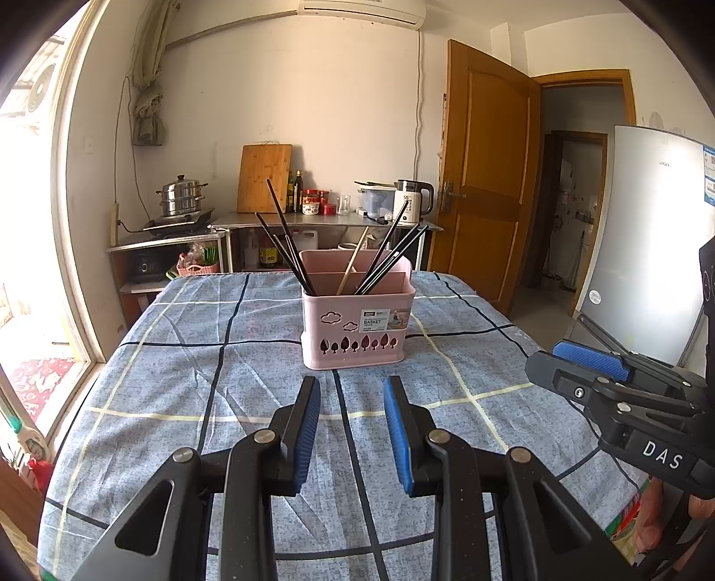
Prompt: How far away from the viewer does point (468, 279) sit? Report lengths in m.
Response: 1.712 m, roughly.

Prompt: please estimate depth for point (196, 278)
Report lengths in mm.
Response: That's 614 mm.

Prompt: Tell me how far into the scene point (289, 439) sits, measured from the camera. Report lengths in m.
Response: It's roughly 0.077 m from the lens.

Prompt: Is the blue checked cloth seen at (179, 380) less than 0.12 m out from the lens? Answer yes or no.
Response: no

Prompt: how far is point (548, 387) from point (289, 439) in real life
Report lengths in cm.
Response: ~13.2 cm

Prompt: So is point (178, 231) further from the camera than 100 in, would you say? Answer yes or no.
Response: no

